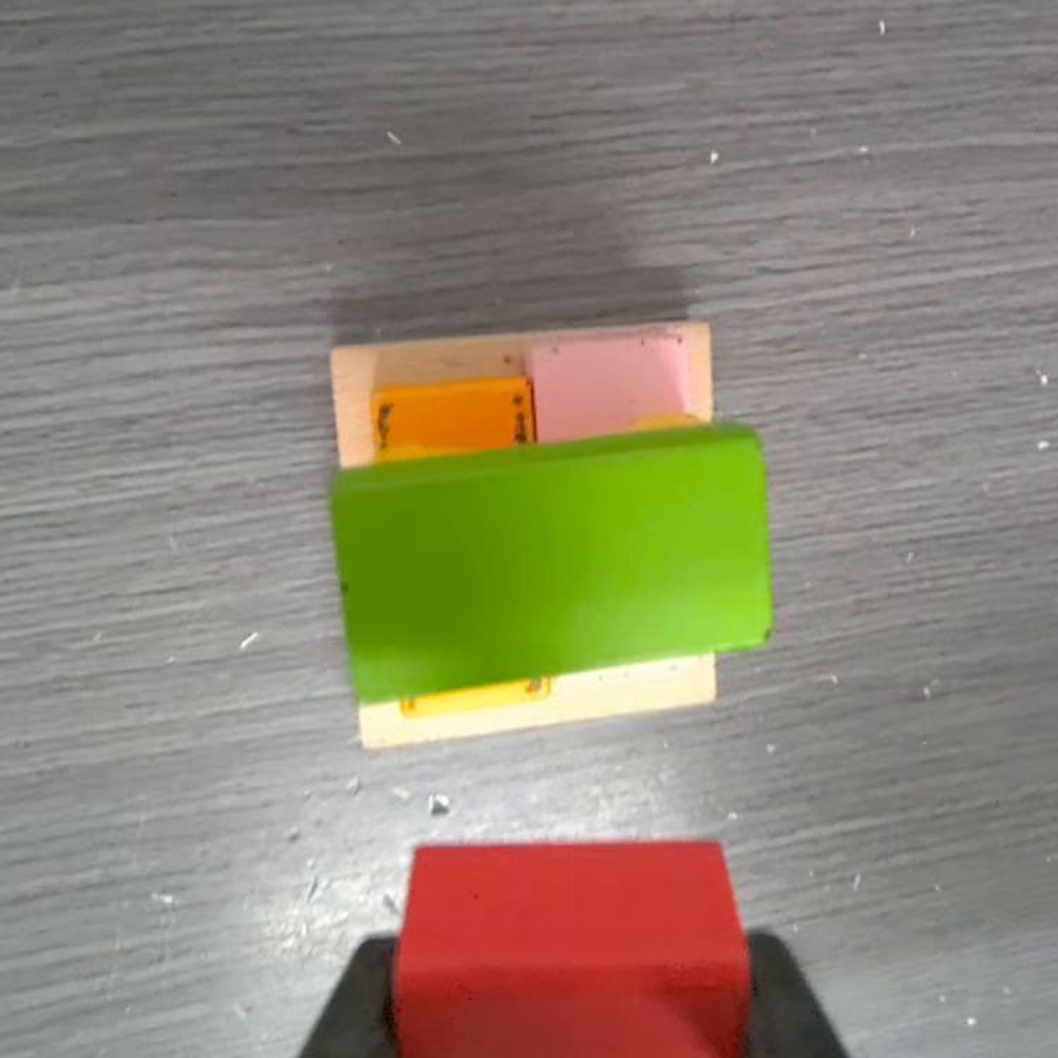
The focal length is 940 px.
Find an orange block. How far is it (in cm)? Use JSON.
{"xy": [459, 417], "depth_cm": 17.0}
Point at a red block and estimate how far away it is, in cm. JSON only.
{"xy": [571, 949], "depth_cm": 8.2}
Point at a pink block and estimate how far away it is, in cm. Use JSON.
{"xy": [608, 387], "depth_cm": 17.2}
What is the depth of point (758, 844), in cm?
22.4
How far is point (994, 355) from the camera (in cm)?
21.5
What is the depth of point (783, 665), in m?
0.22
